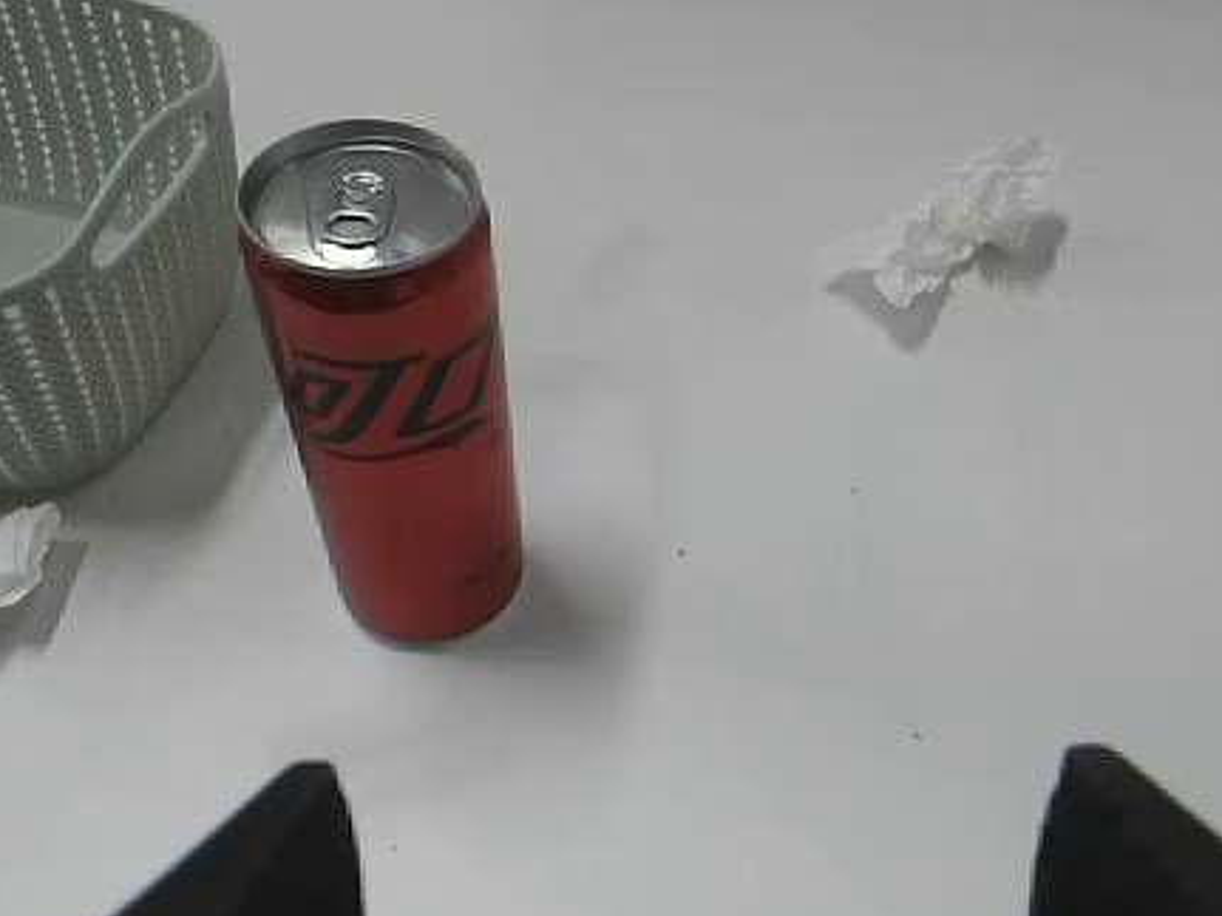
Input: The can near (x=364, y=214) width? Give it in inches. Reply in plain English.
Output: The can near (x=364, y=214) measures 2 in across.
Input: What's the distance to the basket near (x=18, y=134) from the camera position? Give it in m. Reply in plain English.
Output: Relative to the camera, the basket near (x=18, y=134) sits at a depth of 0.49 m.
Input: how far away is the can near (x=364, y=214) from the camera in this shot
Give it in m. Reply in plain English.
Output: The can near (x=364, y=214) is at a depth of 0.30 m.
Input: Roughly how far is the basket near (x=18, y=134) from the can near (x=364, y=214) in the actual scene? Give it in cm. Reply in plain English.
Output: The can near (x=364, y=214) lies at a distance from the basket near (x=18, y=134) of about 27 cm.
